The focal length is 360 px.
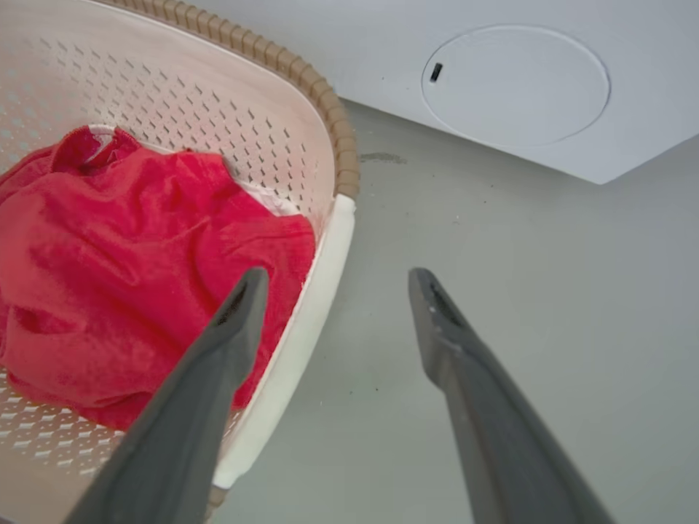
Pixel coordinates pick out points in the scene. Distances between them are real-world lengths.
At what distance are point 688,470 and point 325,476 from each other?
305mm

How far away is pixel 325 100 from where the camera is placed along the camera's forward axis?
0.193 meters

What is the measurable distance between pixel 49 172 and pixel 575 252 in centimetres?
47.1

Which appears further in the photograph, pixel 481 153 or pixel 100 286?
pixel 481 153

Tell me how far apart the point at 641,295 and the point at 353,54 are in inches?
13.22

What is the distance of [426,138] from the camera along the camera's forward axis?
36.4 centimetres

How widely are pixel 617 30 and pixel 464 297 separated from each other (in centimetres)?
21.1

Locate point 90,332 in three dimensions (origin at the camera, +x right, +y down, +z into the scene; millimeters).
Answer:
(-170, 47, 226)

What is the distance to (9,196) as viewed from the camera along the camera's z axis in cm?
27.0

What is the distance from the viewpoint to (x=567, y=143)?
0.938 ft

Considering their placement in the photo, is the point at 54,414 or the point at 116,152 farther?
the point at 116,152

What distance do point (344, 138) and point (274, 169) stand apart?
11.1 centimetres

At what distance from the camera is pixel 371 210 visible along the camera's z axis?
343mm

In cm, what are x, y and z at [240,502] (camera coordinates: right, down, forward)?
(-8.3, 18.4, 27.0)

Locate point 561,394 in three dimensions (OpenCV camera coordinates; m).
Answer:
(0.179, 0.112, 0.312)

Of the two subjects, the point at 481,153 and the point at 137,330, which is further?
the point at 481,153

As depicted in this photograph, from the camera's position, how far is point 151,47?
234mm

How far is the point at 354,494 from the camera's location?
0.279 metres

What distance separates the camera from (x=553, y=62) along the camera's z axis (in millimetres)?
227

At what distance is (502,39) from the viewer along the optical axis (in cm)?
22.4

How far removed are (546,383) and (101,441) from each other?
335 mm
